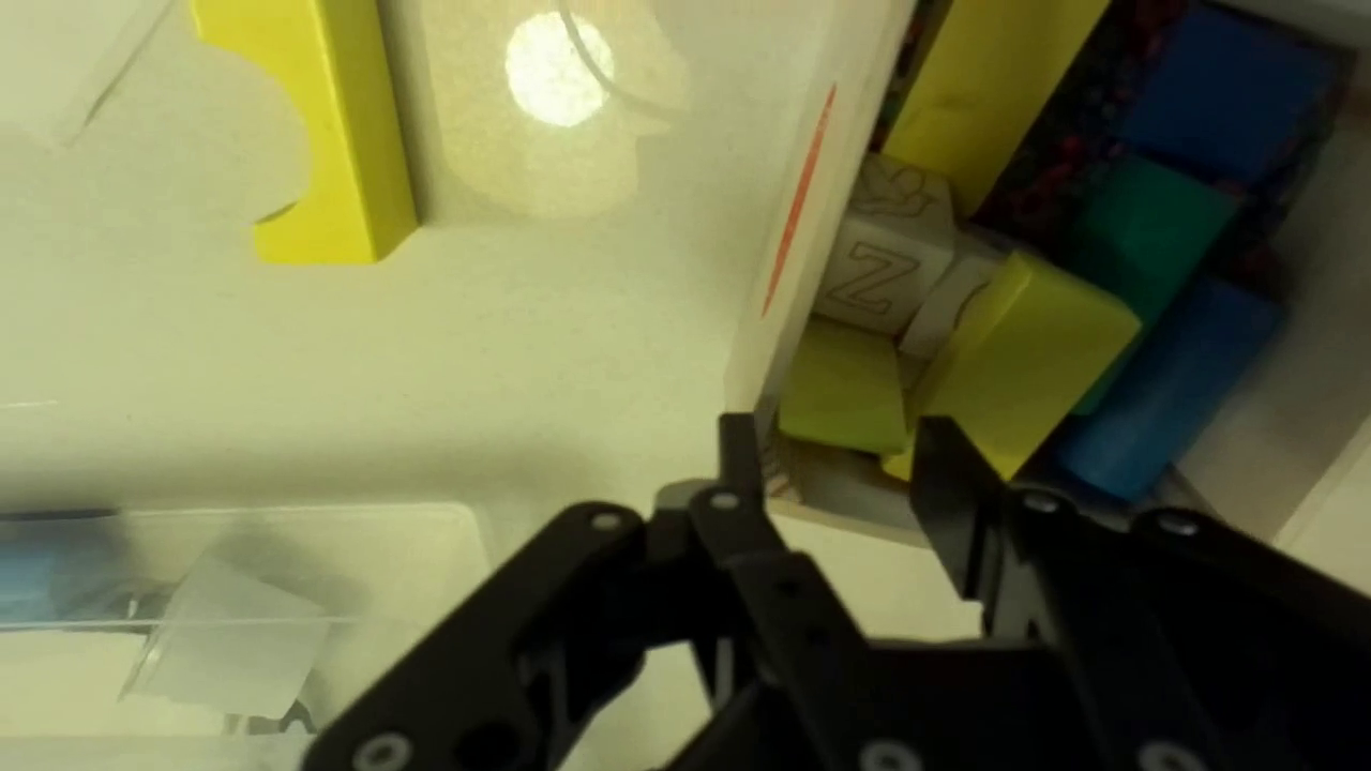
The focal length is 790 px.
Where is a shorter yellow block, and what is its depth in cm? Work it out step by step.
Location: (846, 387)
Opposite edges: (838, 447), (863, 330)
Size in the image = √((863 − 838)² + (447 − 330)²) = 120 px
True size ≈ 3.0 cm
Depth = focal length × true size / size in the image = 790 × 3.0 / 120 = 19.8 cm
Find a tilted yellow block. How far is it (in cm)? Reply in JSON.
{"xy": [1027, 353], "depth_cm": 17.1}
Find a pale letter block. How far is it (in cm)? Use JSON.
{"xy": [889, 257], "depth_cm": 17.3}
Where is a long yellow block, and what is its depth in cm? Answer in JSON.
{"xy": [992, 95], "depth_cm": 17.4}
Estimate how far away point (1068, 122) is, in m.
0.187
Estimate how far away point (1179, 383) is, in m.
0.190
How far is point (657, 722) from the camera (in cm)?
31.0
